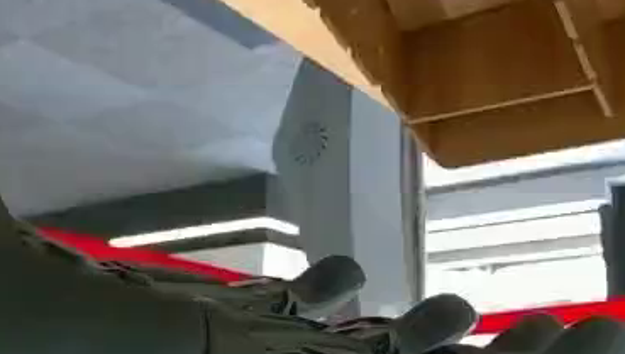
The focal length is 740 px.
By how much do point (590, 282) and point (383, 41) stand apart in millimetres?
3697

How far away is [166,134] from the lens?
3.024m

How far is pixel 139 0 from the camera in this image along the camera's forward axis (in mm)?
2007

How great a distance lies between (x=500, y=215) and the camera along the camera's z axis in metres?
3.538

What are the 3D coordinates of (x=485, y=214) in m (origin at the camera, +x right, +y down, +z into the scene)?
(0.850, 0.185, 3.521)

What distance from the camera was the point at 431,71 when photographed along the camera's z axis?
0.359 meters

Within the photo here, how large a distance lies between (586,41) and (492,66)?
0.168 ft

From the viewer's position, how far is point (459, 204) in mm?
3593

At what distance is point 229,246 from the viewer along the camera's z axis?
3546mm

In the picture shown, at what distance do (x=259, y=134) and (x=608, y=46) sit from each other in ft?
8.741

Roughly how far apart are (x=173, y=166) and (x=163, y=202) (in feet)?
1.560

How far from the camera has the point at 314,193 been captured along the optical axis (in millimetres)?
1443

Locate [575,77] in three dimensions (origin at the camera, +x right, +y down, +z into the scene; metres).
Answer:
(0.117, -0.045, 0.313)

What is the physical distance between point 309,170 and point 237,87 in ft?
3.659

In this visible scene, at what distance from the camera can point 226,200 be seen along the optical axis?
358.6 centimetres

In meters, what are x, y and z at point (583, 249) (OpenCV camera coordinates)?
(1.441, 0.393, 3.741)

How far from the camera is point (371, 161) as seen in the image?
1.485 m

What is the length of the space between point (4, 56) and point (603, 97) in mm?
2350
